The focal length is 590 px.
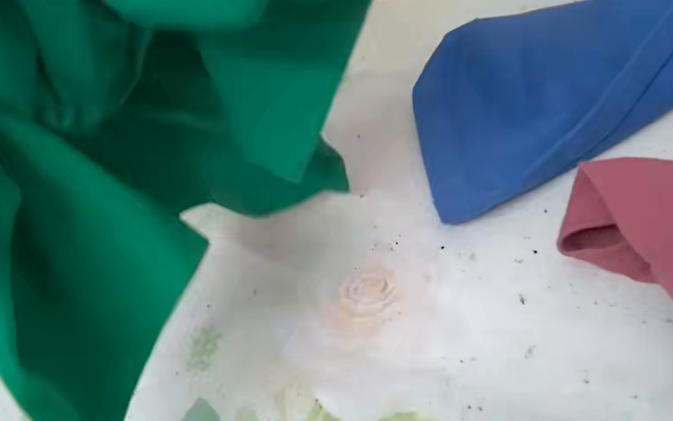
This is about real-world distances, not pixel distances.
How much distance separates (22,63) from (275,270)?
0.21 meters

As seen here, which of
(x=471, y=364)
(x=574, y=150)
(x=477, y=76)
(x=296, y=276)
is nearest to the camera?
(x=471, y=364)

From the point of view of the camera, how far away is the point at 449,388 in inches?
11.62

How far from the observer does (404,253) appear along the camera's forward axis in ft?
1.19

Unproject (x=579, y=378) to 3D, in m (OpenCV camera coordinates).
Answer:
(0.108, 0.071, 0.277)

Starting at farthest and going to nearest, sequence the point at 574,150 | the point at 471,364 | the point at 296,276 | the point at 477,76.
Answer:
the point at 477,76, the point at 296,276, the point at 574,150, the point at 471,364

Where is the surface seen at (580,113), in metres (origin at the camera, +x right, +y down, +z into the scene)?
(0.146, -0.055, 0.373)

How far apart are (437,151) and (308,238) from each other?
4.04 inches

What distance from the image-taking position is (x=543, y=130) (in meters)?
0.38

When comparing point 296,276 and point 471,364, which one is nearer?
point 471,364

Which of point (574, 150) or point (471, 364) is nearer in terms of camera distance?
point (471, 364)

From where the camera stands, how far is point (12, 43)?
0.689 ft

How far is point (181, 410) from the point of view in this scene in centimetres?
34.2

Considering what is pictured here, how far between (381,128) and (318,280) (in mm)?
139

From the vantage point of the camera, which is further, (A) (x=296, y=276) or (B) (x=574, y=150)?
(A) (x=296, y=276)

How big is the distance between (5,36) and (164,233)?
0.09m

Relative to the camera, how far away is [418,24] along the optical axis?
0.54 m

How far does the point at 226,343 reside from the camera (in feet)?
1.20

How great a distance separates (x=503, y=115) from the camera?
397mm

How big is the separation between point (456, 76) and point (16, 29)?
300mm

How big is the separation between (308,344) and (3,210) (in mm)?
190

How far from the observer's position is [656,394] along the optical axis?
262 millimetres

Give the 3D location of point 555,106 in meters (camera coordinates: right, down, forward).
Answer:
(0.136, -0.061, 0.385)
